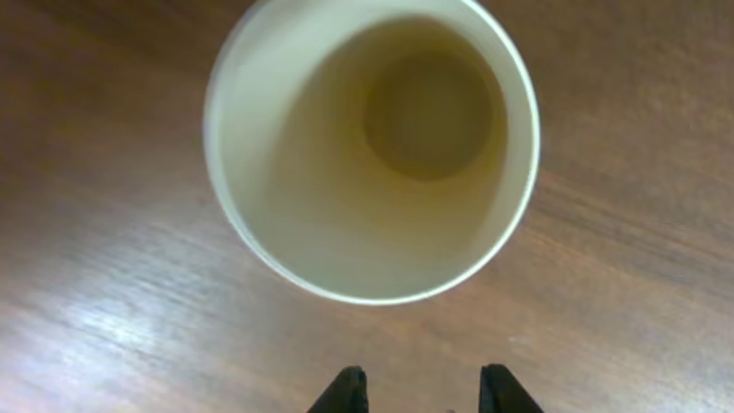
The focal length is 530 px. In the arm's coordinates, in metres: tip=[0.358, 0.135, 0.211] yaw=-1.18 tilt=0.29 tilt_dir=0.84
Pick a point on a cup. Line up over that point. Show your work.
Cup: at (374, 127)
Going straight down, the gripper lands at: (450, 287)
Error right in the image ≈ -0.059 m
Error up in the image ≈ 0.036 m
Image right, in the arm's axes = (cos(yaw), sin(yaw)) = (cos(-1.18), sin(-1.18)) = (0.381, -0.925)
Image up, in the arm's axes = (-sin(yaw), cos(yaw)) = (0.925, 0.381)
Move = error right × image right + error up × image up = -0.059 × (0.381, -0.925) + 0.036 × (0.925, 0.381) = (0.011, 0.068) m
New position = tip + move = (0.358, 0.135) + (0.011, 0.068) = (0.369, 0.203) m
Distance to move = √(0.011² + 0.068²) = 0.069 m
Lined up before moving (within 0.02 m)? 0.069 ≥ 0.02, so no
